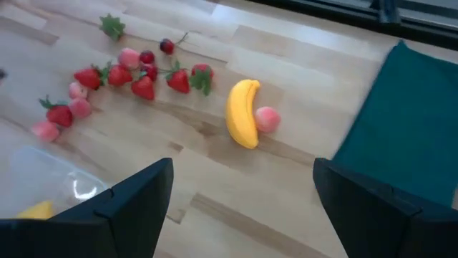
1. How far are the tips of the gripper jaws from the banana at (240, 125)?
about 0.175 meters
2. Is the pink fruit at (268, 118) inside 0.23 meters of the manipulator's finger tips?
yes
3. Compute the left/right, up/down and forward/back components of the move to the yellow lemon-like fruit at (40, 211), in the hand frame.
0.227 meters left; 0.129 meters down; 0.119 meters forward
